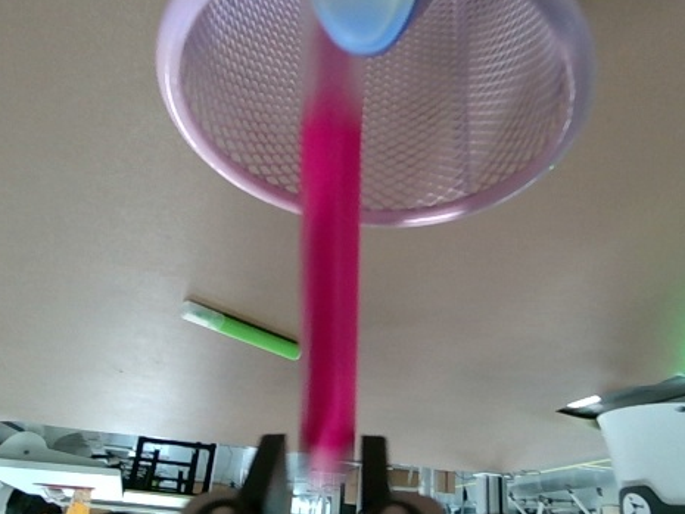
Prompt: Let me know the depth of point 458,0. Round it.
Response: 15 cm

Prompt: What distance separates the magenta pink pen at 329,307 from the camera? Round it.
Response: 12 cm

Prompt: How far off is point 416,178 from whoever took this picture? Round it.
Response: 16 cm

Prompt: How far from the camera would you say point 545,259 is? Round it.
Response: 37 cm

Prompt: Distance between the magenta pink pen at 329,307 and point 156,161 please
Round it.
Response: 22 cm

